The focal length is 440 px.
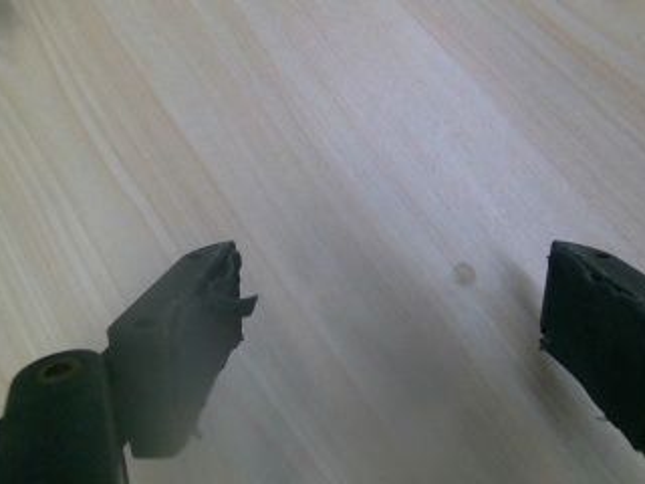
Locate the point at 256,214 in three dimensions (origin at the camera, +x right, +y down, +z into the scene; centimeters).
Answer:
(-2.0, -0.9, 14.0)

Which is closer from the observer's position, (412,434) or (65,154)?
(412,434)

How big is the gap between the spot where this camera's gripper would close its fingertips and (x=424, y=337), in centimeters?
2.5

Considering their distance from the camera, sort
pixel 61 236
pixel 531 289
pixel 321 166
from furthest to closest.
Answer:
pixel 61 236
pixel 321 166
pixel 531 289

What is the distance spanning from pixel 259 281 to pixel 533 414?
0.278 ft

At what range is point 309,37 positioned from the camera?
0.15 meters

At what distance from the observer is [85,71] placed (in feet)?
0.55

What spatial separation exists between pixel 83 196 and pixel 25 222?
0.02 metres

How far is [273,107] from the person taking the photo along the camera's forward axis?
0.14 meters

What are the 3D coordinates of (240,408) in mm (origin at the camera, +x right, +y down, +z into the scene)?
(-23, 48, 129)

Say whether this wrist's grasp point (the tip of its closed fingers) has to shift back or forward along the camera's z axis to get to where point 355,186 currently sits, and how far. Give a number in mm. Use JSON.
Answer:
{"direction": "forward", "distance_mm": 21}

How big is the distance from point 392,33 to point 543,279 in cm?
8.9

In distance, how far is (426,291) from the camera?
0.401ft

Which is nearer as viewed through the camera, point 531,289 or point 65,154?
point 531,289

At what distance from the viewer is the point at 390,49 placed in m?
0.14

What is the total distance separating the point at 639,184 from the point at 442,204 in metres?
0.05

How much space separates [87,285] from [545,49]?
0.16 metres

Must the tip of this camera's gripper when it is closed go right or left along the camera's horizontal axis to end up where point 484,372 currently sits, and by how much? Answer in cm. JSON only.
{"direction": "right", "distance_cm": 2.7}

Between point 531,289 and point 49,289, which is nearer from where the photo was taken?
point 531,289

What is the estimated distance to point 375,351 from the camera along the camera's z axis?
12.3 cm

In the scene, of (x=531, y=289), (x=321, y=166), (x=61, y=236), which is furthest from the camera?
(x=61, y=236)

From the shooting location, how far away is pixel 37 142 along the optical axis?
0.17 meters

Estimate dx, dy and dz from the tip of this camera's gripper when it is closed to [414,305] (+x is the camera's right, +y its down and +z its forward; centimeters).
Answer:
(0.9, 1.2, 1.1)

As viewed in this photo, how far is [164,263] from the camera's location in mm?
146

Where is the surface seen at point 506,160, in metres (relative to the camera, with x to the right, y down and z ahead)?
(0.053, -0.024, 0.123)

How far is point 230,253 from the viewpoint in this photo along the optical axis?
0.09 m
